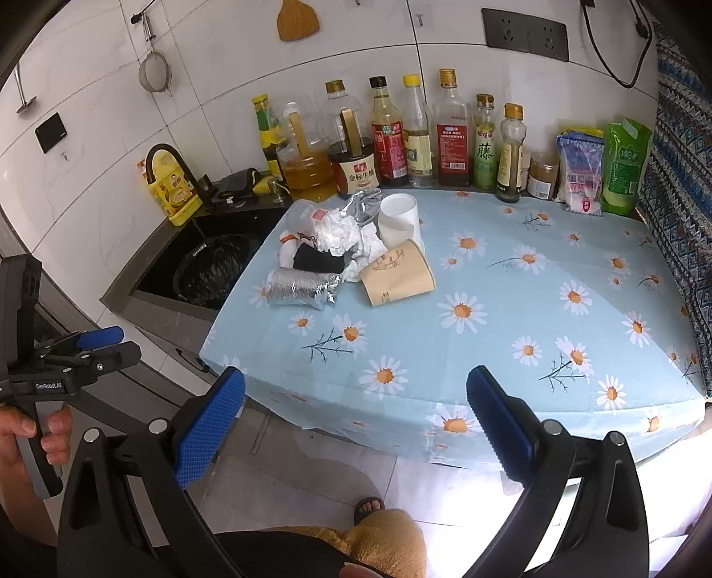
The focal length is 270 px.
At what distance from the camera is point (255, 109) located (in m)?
0.505

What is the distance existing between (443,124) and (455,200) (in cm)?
15.7

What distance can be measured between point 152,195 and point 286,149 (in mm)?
522

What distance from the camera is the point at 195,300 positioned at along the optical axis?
0.560 m

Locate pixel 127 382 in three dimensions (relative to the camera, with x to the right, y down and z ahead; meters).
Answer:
(-0.744, 0.289, 0.642)

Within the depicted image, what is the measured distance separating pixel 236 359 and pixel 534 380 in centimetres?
40.1

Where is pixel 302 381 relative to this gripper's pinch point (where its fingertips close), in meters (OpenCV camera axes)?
(-0.064, 0.073, 0.201)

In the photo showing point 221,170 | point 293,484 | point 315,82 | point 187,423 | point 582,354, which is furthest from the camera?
point 293,484

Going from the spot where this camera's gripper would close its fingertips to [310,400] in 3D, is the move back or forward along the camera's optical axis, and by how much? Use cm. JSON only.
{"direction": "forward", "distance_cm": 19.4}

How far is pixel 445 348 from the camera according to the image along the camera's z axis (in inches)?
12.43

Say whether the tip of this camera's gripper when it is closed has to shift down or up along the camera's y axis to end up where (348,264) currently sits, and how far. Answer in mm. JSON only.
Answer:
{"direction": "up", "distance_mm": 81}

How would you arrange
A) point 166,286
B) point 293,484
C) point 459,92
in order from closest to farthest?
point 459,92 < point 166,286 < point 293,484

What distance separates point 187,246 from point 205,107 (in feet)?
1.437

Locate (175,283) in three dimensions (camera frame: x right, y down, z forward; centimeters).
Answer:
(-47.2, -2.9, 61.8)

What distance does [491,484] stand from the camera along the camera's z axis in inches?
31.68

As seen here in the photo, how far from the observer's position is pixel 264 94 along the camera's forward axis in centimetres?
48.1

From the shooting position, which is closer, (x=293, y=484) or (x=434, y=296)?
(x=434, y=296)

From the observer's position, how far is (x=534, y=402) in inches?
9.55

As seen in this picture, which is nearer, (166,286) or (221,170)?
(166,286)

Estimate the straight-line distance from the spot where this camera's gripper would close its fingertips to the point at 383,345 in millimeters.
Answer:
214

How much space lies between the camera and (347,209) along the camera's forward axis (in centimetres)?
43.6

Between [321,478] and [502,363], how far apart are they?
40.64 inches

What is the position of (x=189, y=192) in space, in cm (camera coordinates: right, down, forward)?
(-53.0, -33.3, 72.9)

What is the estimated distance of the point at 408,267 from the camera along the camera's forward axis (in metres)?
0.346

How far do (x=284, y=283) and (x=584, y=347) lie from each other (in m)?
0.425

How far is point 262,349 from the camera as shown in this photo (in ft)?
1.223

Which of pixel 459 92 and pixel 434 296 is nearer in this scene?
pixel 434 296
